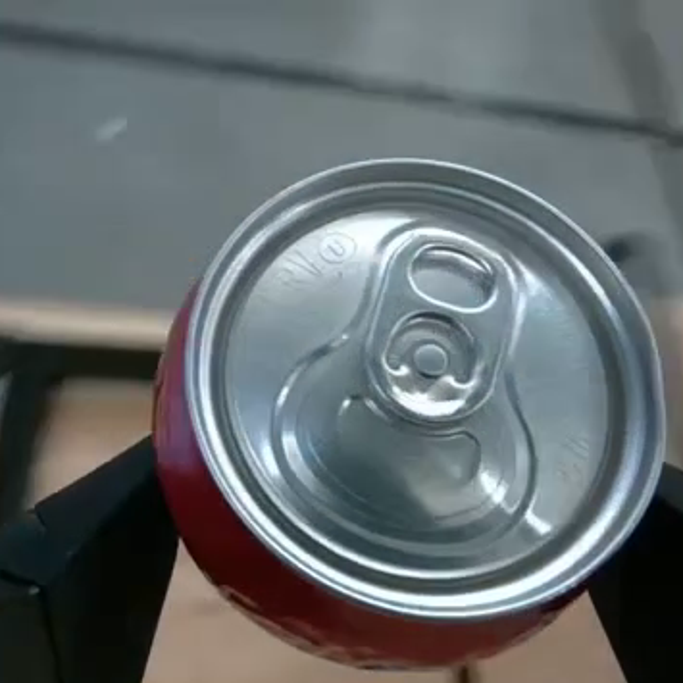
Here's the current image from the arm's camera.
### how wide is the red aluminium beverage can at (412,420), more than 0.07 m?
No

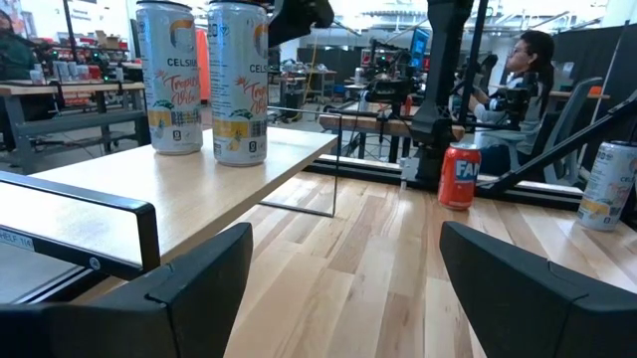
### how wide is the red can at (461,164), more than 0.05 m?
Yes

